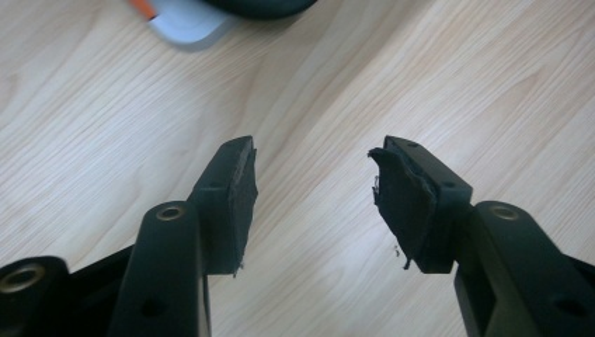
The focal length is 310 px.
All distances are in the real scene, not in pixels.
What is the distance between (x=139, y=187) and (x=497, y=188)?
232 millimetres

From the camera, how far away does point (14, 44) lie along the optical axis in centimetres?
19.1

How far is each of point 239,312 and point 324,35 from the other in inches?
7.32

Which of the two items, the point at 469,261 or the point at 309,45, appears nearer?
the point at 469,261

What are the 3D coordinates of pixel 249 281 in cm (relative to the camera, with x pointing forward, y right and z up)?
(18.6, -3.0, -6.9)

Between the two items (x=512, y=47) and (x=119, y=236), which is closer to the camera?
(x=119, y=236)

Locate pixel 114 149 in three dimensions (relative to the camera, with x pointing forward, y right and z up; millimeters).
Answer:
(189, -114, 12)

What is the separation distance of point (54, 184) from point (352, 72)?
7.92 inches

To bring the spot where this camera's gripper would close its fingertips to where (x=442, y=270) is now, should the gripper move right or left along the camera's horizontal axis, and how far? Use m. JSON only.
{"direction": "right", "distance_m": 0.036}

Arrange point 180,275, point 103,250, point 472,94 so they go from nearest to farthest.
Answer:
1. point 180,275
2. point 103,250
3. point 472,94

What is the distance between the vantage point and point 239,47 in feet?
0.658

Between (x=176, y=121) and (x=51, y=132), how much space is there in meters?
0.076

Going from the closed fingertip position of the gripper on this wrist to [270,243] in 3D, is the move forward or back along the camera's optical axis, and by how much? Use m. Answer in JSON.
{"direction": "forward", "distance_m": 0.081}

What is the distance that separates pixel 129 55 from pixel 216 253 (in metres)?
0.171

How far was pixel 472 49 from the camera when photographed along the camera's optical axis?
0.693 ft

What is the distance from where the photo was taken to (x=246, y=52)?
7.89 inches

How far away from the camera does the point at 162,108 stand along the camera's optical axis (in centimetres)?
19.3

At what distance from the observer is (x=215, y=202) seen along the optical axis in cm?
8.0

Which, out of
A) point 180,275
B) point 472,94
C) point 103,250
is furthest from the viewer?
point 472,94

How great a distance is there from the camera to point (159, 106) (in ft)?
0.634

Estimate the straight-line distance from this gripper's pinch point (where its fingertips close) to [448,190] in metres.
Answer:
0.047

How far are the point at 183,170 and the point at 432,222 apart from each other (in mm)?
154

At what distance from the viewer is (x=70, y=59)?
0.192 m

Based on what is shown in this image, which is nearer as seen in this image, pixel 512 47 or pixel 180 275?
pixel 180 275

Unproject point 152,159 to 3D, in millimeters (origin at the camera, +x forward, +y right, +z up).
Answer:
(190, -91, 6)

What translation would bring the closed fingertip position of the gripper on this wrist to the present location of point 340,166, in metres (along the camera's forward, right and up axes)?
(0.089, 0.023, -0.003)

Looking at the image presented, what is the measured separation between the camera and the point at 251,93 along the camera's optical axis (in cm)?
19.8
